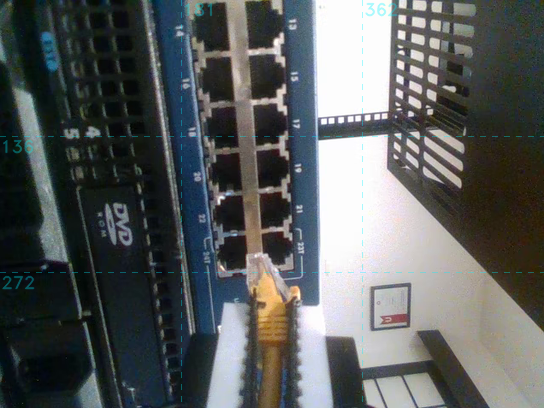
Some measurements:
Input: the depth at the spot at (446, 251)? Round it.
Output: ~3.0 metres
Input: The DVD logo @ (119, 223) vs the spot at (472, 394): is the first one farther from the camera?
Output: nope
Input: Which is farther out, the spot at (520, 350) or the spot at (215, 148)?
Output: the spot at (520, 350)
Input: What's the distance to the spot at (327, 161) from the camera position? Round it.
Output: ~3.0 metres
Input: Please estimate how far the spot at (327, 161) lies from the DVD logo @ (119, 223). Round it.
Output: ~2.8 metres
